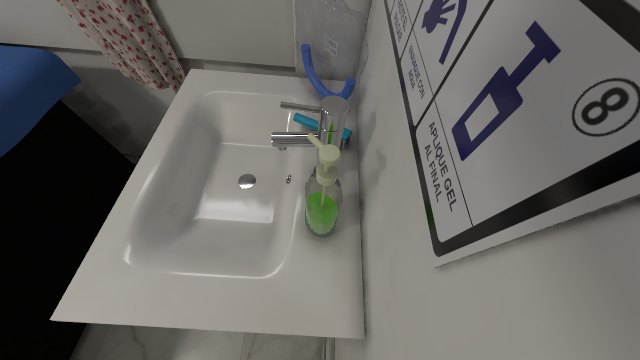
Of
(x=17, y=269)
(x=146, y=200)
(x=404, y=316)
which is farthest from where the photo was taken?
(x=17, y=269)

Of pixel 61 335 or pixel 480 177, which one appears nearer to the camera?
pixel 480 177

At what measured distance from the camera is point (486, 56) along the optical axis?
0.130 meters

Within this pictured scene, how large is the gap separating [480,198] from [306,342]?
1152 millimetres

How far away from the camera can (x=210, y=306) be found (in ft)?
1.152

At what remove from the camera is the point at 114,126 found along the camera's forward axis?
3.784 feet

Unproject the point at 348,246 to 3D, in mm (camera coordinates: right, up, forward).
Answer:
(51, -120, 410)

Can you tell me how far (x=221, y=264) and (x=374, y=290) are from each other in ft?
0.843

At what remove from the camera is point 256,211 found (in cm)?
52.4

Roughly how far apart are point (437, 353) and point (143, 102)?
51.06 inches

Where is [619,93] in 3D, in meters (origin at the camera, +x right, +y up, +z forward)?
(0.094, 0.027, 0.071)

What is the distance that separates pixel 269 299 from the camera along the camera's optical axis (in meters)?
0.360

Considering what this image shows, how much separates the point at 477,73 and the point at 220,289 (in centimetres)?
41.7

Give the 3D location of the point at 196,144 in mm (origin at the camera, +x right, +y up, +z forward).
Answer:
(-304, 88, 559)

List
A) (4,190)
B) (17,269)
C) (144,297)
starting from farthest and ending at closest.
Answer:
(17,269), (4,190), (144,297)

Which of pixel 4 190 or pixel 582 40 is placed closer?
pixel 582 40

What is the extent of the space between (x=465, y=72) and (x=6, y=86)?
1.052 m

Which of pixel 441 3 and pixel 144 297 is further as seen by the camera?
pixel 144 297

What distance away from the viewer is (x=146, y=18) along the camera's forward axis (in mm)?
650

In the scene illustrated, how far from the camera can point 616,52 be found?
0.237ft

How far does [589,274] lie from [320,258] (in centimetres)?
34.8

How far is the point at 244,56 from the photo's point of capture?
76.2 cm

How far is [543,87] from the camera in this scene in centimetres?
9.5
